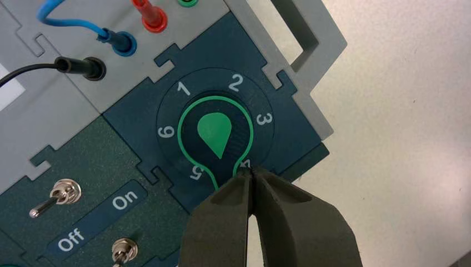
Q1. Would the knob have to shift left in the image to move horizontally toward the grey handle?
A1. no

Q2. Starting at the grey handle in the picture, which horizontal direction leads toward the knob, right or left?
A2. left

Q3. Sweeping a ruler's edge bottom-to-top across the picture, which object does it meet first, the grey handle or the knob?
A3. the knob

